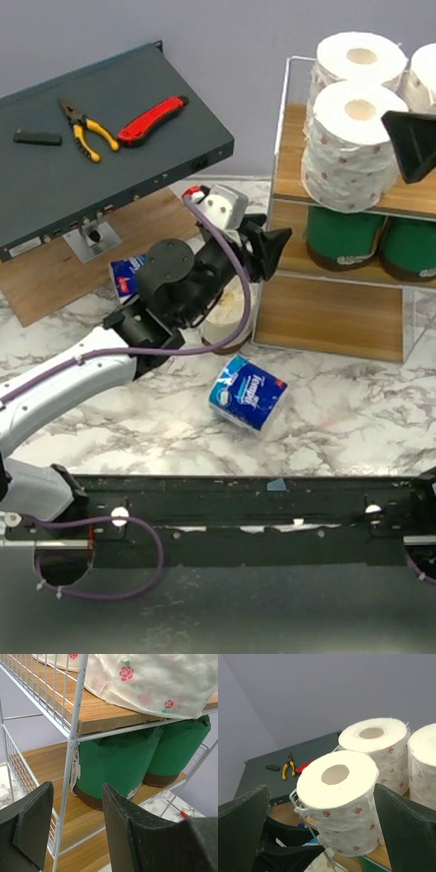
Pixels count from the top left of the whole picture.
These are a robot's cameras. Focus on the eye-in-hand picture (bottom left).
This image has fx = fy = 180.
Q1. Please estimate the fingertips' distance from the printed rolls at pixel (x=150, y=681). No need to be exact. Reply in plain English.
A1. Looks like 0.09 m.

